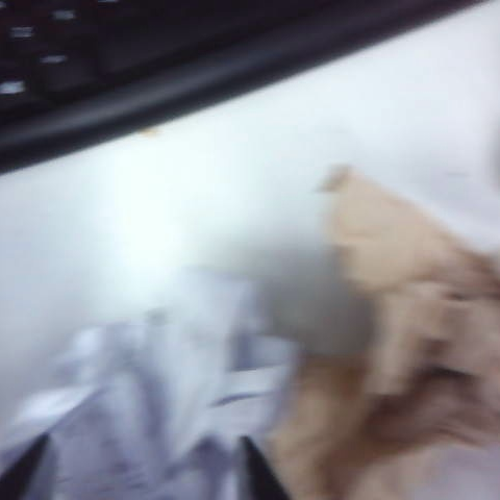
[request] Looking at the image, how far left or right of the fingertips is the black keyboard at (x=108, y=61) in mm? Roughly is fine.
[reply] 23 mm to the left
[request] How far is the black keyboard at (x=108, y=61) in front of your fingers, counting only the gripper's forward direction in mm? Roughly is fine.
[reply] 126 mm
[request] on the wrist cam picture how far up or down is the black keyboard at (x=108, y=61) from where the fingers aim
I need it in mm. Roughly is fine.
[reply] 55 mm up
